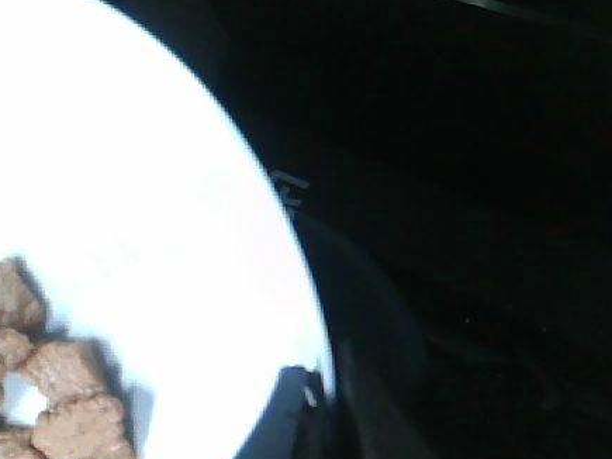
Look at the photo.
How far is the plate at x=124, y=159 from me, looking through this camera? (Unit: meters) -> ~0.132 meters
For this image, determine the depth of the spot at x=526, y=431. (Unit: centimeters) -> ~18.6 centimeters
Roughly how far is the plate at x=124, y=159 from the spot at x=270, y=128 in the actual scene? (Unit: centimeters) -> ~9.2 centimeters
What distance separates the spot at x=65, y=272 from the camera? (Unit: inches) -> ~5.7 inches
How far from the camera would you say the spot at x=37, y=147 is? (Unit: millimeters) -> ~140 millimeters
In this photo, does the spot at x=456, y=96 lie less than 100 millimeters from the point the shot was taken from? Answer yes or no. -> no
